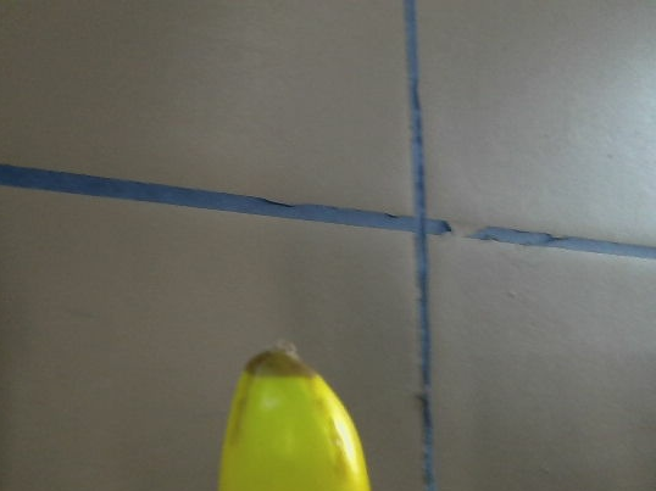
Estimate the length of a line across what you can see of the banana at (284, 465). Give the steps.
Physical span ~ 3.5 cm
Edge pixels: (221, 465), (365, 465)
Span in the image = 365 - 221 = 144 px
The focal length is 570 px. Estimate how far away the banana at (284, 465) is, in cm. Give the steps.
Depth = focal length * physical span / span in the image = 570 * 3.5 / 144 = 13.9 cm
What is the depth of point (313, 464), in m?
0.13
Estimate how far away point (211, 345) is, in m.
0.30
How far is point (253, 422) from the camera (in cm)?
13.3
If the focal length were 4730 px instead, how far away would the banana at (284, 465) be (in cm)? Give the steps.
Depth = focal length * physical span / span in the image = 4730 * 3.5 / 144 = 115.0 cm
